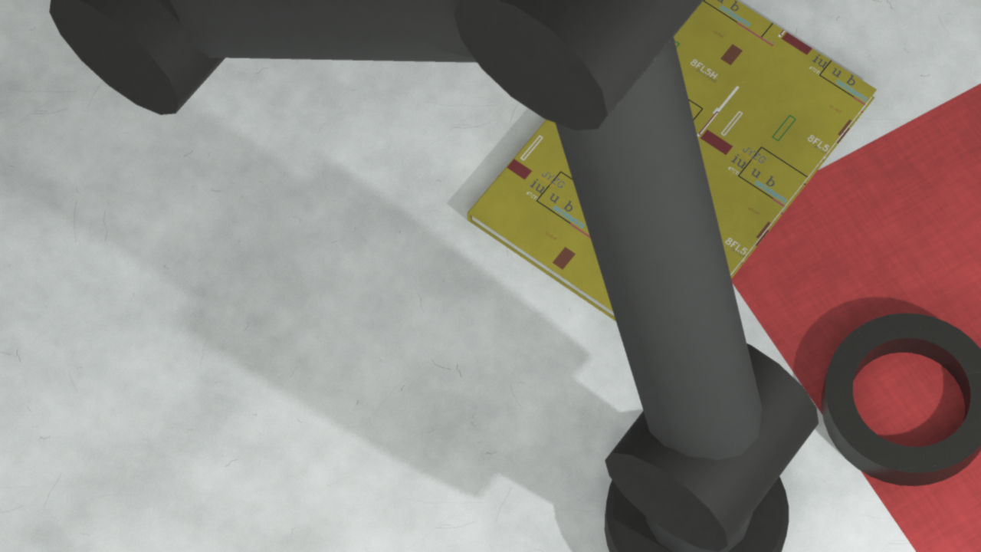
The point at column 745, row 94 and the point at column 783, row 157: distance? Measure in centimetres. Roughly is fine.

about 5 cm

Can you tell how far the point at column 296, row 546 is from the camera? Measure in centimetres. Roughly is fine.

about 177 cm

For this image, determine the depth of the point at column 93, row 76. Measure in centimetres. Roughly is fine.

about 192 cm

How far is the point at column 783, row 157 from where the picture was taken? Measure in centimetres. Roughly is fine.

about 188 cm

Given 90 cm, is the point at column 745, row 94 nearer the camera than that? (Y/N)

N

